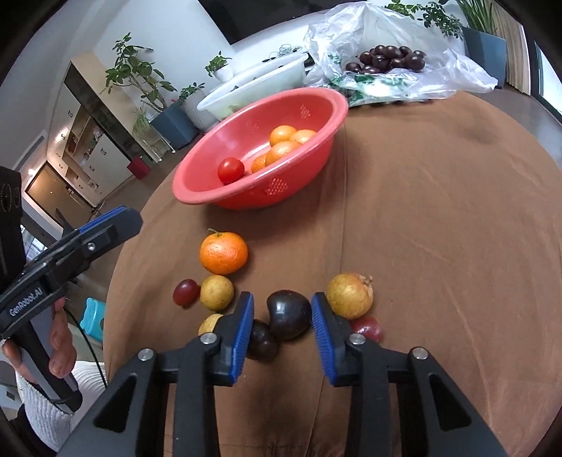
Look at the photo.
How far is pixel column 131, row 196 away from pixel column 257, row 211, in millimeters? -> 2994
Work out whether pixel column 225, row 104 or pixel column 137, row 108 is the more distant one. -> pixel column 137, row 108
Find the distance between pixel column 243, row 262 and the camera. Give it in millimeters. -> 165
